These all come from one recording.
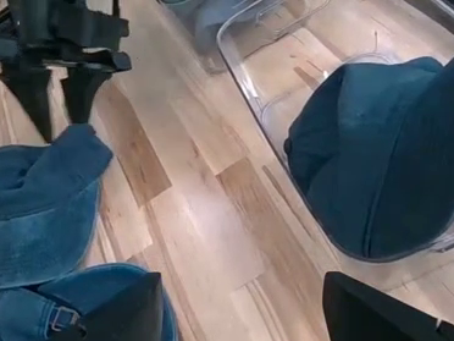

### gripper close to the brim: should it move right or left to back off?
right

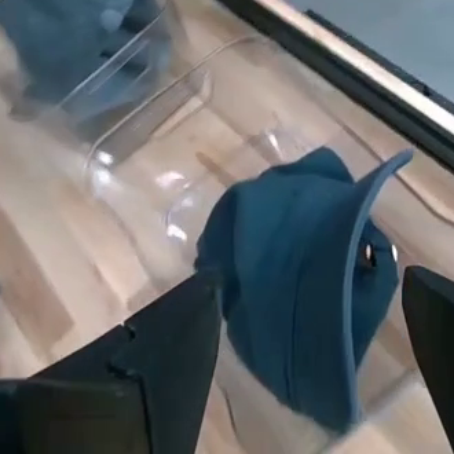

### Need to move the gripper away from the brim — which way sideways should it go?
left

